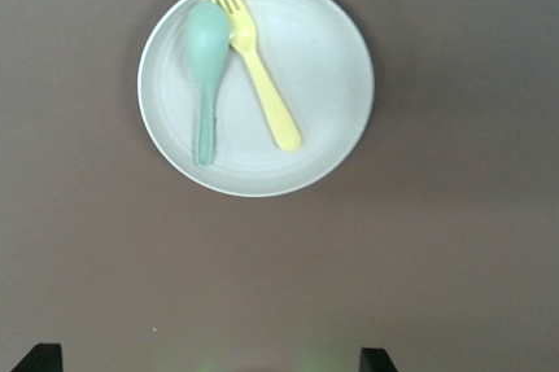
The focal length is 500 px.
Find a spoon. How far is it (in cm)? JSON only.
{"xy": [206, 25], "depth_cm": 39.8}
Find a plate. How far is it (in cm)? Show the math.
Location: (313, 48)
Edges: (138, 85), (374, 85)
Size in pixels = 374 - 138 = 236 px
True size: about 20.3 cm
Distance from the camera = focal length * true size / size in pixels = 500 * 20.3 / 236 = 43.0 cm
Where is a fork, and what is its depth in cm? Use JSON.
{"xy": [244, 33], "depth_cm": 41.3}
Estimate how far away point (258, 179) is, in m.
0.49
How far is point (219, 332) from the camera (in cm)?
61.3
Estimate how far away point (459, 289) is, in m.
0.57
